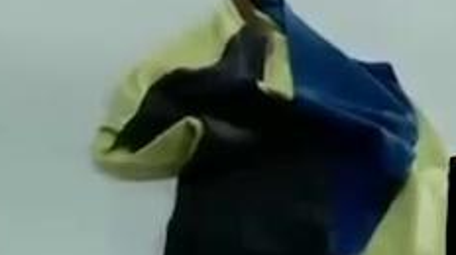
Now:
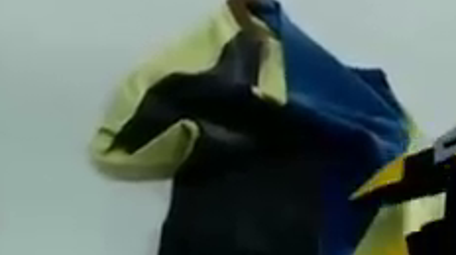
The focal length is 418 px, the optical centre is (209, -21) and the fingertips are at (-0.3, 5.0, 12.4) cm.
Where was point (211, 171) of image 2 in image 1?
[216, 169]
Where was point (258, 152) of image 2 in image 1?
[264, 148]
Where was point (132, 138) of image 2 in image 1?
[135, 136]
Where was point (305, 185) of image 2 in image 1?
[313, 182]
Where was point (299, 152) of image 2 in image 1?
[307, 148]
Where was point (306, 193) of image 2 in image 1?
[314, 190]
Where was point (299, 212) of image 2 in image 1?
[308, 210]
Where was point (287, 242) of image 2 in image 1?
[296, 241]
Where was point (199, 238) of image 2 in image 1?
[205, 238]
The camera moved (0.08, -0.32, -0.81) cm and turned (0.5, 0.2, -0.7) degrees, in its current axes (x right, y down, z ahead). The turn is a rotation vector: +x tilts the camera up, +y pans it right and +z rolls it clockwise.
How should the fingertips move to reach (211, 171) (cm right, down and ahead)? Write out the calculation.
Match in image 1: (216, 169)
Lens distortion: too large to triangulate
Depth ≈ 26.7 cm
Right of the camera ≈ 0.1 cm
Down from the camera ≈ 13.3 cm
From the fingertips = (right, down, depth) - fingertips = (0.1, 13.3, 26.7) - (-0.3, 5.0, 12.4) = (0.4, 8.3, 14.3) cm
Between the fingers? no
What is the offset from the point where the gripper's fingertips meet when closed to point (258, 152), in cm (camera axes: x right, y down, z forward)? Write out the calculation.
Match in image 1: (264, 148)
Lens distortion: too large to triangulate
Depth ≈ 28.5 cm
Right of the camera ≈ 3.6 cm
Down from the camera ≈ 12.6 cm
From the fingertips = (right, down, depth) - fingertips = (3.6, 12.6, 28.5) - (-0.3, 5.0, 12.4) = (3.9, 7.6, 16.1) cm
Between the fingers? no
